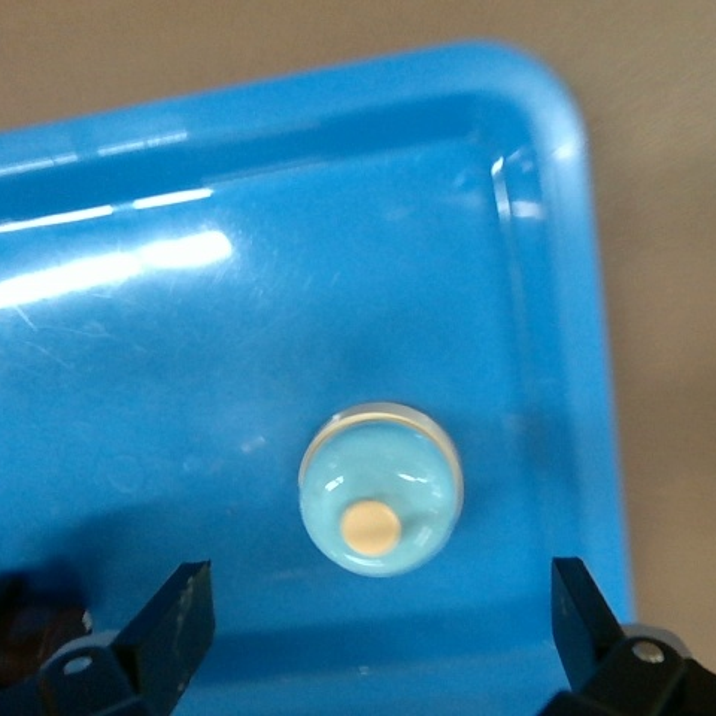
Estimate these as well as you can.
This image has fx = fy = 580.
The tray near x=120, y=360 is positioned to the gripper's left.
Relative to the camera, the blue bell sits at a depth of 20.7 cm.
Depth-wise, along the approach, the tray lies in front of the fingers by 8.0 cm.
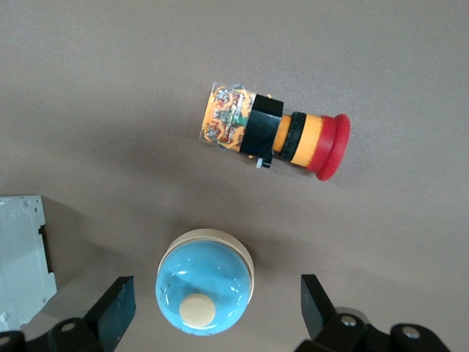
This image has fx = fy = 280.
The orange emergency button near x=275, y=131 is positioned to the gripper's right.
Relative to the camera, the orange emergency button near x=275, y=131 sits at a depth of 14.8 cm.
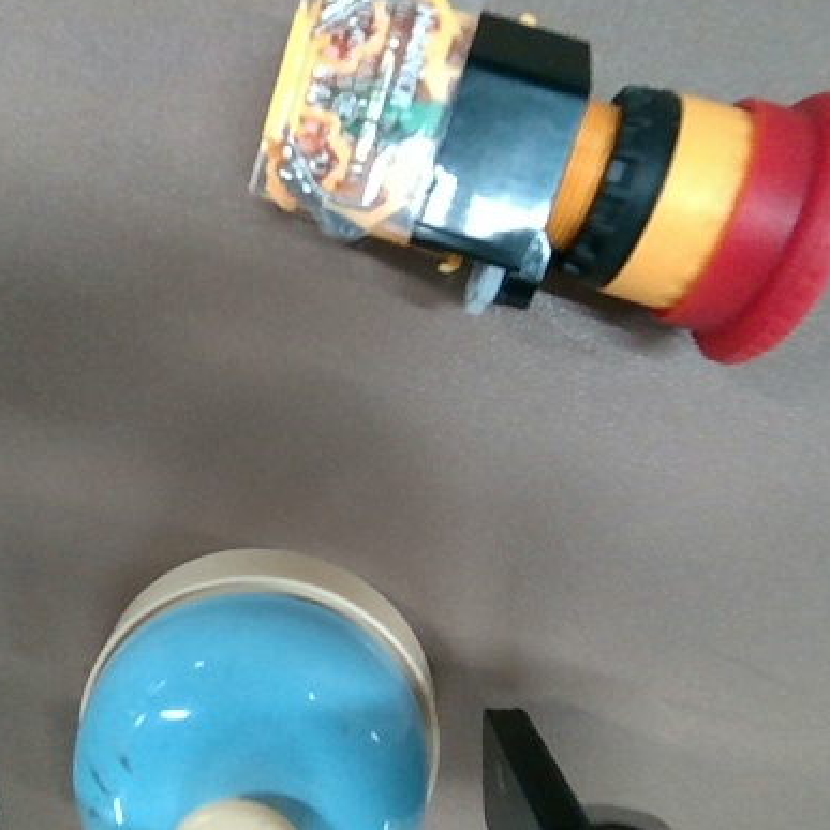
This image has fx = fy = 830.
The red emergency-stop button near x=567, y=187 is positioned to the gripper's right.
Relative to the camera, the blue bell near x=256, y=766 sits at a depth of 12.1 cm.
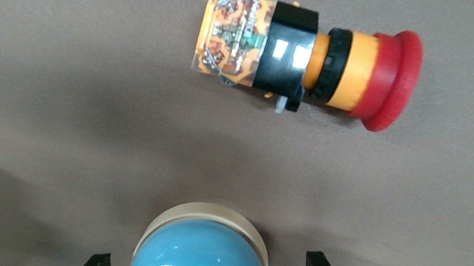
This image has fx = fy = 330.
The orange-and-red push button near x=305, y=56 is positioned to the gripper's right.
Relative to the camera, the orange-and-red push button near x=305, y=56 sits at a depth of 11.4 cm.
